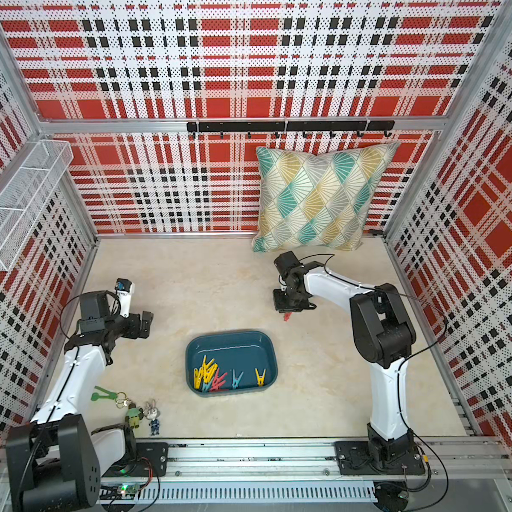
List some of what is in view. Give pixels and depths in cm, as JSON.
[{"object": "teal plastic storage box", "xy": [255, 349], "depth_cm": 93.3}, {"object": "geometric patterned pillow", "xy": [321, 200], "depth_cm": 95.6}, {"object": "yellow clothespin in box", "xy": [205, 373], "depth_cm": 86.7}, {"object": "rabbit figurine keychain", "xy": [152, 413], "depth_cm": 79.8}, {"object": "green figurine keychain", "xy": [135, 414], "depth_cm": 80.7}, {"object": "yellow clothespin", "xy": [260, 379], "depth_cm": 86.6}]
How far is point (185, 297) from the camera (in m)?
1.059
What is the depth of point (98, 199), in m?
1.160
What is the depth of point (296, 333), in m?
0.958
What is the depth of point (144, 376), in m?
0.895
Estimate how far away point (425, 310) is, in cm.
107.0
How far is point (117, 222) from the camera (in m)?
1.261
